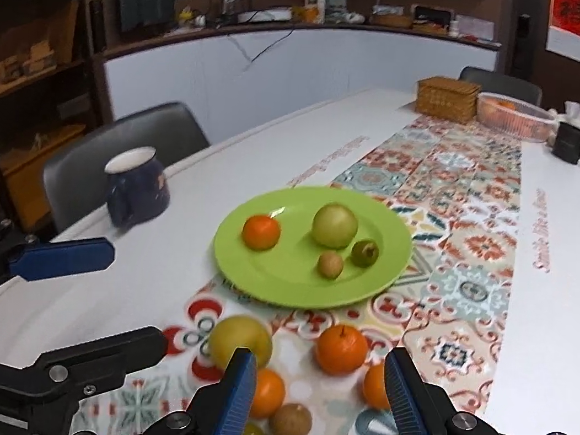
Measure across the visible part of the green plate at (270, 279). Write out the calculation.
Physical size ≈ 21.7 cm
Edges: (212, 248), (412, 248)
Size in pixels = 412 − 212 = 200 px
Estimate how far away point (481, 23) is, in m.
1.52
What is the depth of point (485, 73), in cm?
114.4
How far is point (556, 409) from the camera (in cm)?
22.5
